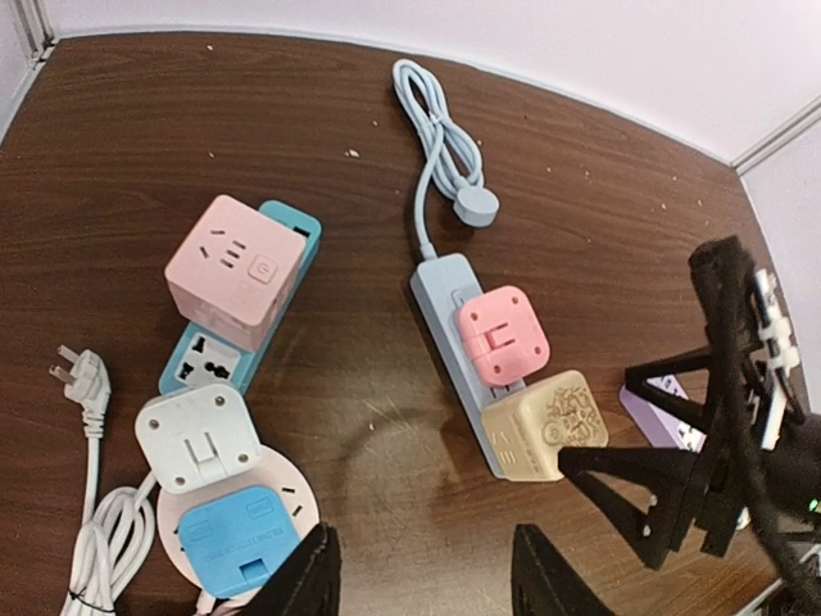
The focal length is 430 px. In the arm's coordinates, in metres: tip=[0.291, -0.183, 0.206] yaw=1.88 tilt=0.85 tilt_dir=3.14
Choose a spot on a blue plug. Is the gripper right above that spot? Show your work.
Blue plug: pixel (237, 551)
Where the gripper would land: (328, 501)
Error right in the image ≈ -0.056 m
Error up in the image ≈ -0.030 m
Image right, in the arm's axes = (cos(yaw), sin(yaw)) = (cos(1.88), sin(1.88)) = (-0.304, 0.953)
Image up, in the arm's axes = (-sin(yaw), cos(yaw)) = (-0.953, -0.304)
Move = error right × image right + error up × image up = -0.056 × (-0.304, 0.953) + (-0.030) × (-0.953, -0.304) = (0.046, -0.044) m
Target = tip + move = (0.291, -0.183) + (0.046, -0.044) = (0.337, -0.227) m
Distance to move = √(0.046² + (-0.044)²) = 0.064 m
Lined up (within 0.02 m)? 0.064 ≥ 0.02, so no
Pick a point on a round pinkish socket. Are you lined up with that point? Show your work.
Round pinkish socket: pixel (289, 493)
Where the gripper would land: (328, 501)
Error right in the image ≈ -0.027 m
Error up in the image ≈ 0.005 m
Image right, in the arm's axes = (cos(yaw), sin(yaw)) = (cos(1.88), sin(1.88)) = (-0.304, 0.953)
Image up, in the arm's axes = (-sin(yaw), cos(yaw)) = (-0.953, -0.304)
Move = error right × image right + error up × image up = -0.027 × (-0.304, 0.953) + 0.005 × (-0.953, -0.304) = (0.003, -0.027) m
Target = tip + move = (0.291, -0.183) + (0.003, -0.027) = (0.294, -0.210) m
Distance to move = √(0.003² + (-0.027)²) = 0.027 m
Lined up (within 0.02 m)? 0.027 ≥ 0.02, so no
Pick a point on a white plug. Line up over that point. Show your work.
White plug: pixel (196, 438)
Where the gripper would land: (328, 501)
Error right in the image ≈ -0.081 m
Error up in the image ≈ 0.031 m
Image right, in the arm's axes = (cos(yaw), sin(yaw)) = (cos(1.88), sin(1.88)) = (-0.304, 0.953)
Image up, in the arm's axes = (-sin(yaw), cos(yaw)) = (-0.953, -0.304)
Move = error right × image right + error up × image up = -0.081 × (-0.304, 0.953) + 0.031 × (-0.953, -0.304) = (-0.005, -0.087) m
Target = tip + move = (0.291, -0.183) + (-0.005, -0.087) = (0.286, -0.270) m
Distance to move = √((-0.005)² + (-0.087)²) = 0.087 m
Lined up before the move (within 0.02 m)? 0.087 ≥ 0.02, so no
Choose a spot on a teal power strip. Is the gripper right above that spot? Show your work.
Teal power strip: pixel (293, 214)
Where the gripper would land: (328, 501)
Error right in the image ≈ -0.044 m
Error up in the image ≈ 0.194 m
Image right, in the arm's axes = (cos(yaw), sin(yaw)) = (cos(1.88), sin(1.88)) = (-0.304, 0.953)
Image up, in the arm's axes = (-sin(yaw), cos(yaw)) = (-0.953, -0.304)
Move = error right × image right + error up × image up = -0.044 × (-0.304, 0.953) + 0.194 × (-0.953, -0.304) = (-0.172, -0.101) m
Target = tip + move = (0.291, -0.183) + (-0.172, -0.101) = (0.119, -0.284) m
Distance to move = √((-0.172)² + (-0.101)²) = 0.199 m
Lined up (within 0.02 m)? 0.199 ≥ 0.02, so no
